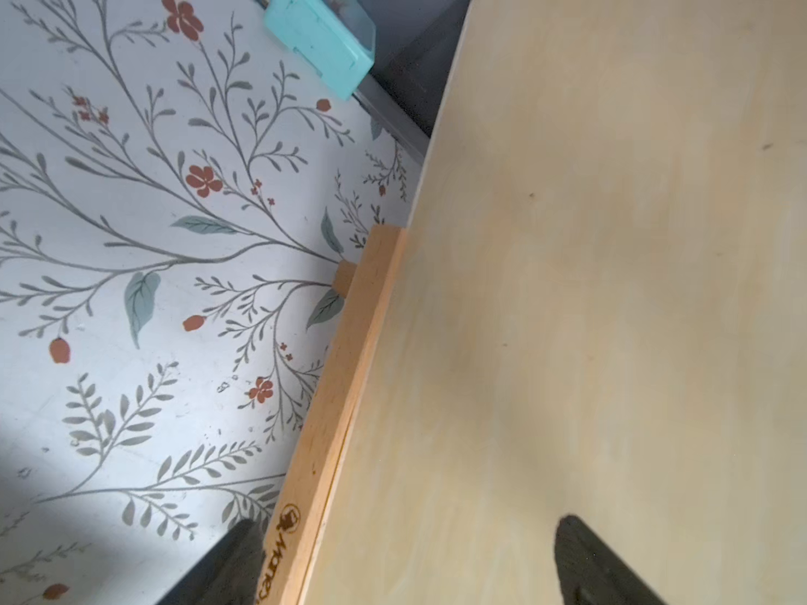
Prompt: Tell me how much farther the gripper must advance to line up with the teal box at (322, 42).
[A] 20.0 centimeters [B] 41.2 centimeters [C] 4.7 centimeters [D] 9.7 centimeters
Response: [A]

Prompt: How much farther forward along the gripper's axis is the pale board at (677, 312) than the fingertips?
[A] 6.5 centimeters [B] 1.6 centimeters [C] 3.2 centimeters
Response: [A]

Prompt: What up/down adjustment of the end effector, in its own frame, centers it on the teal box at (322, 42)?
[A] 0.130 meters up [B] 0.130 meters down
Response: [A]

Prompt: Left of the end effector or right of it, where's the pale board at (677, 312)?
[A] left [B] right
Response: [B]

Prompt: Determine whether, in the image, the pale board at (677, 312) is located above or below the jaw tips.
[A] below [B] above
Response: [B]

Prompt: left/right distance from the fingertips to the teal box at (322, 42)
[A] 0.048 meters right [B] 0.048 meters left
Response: [B]

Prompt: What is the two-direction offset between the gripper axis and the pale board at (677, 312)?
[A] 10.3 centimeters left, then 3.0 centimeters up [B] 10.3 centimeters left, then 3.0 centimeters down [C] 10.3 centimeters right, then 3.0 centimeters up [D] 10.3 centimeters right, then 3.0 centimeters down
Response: [C]

